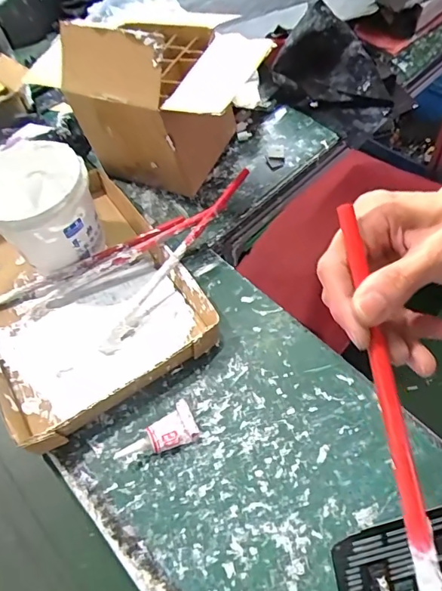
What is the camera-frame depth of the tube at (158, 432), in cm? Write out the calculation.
Edge pixels: (114, 459), (185, 400)
Real size across the line of sight ≈ 9.0 cm
Size in the image = √((185 − 114)² + (459 − 400)²) = 92 px
Focal length ≈ 460 px
Distance from the camera = focal length × real size / size in the image = 460 × 9.0 / 92 = 45.0 cm
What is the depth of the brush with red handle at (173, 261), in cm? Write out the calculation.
Edge pixels: (244, 168), (107, 355)
Real size across the line of sight ≈ 26.6 cm
Size in the image = √((244 − 107)² + (355 − 168)²) = 232 px
Distance from the camera = focal length × real size / size in the image = 460 × 26.6 / 232 = 52.7 cm
